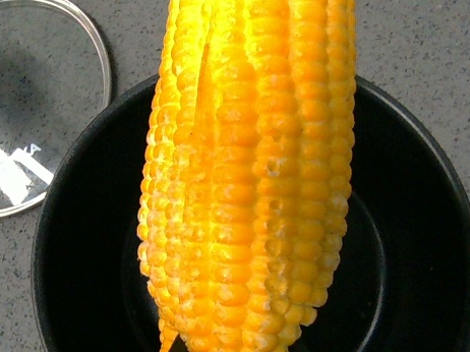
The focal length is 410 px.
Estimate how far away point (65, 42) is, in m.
0.290
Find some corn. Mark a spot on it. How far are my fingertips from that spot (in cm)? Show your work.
Where the fingertips would meet: at (219, 325), depth: about 10.0 cm
Corn: at (251, 138), depth: about 7.8 cm
Ahead = object depth - fingertip depth = 7.8 - 10.0 = -2.2 cm
Right of the fingertips: about 0.5 cm
Down from the fingertips: about -4.1 cm
Straight-line distance = sqrt(ahead^2 + right^2 + down^2) = sqrt((-2.2)^2 + 0.5^2 + (-4.1)^2) = 4.7 cm
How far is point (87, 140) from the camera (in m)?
0.176
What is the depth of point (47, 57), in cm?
29.1
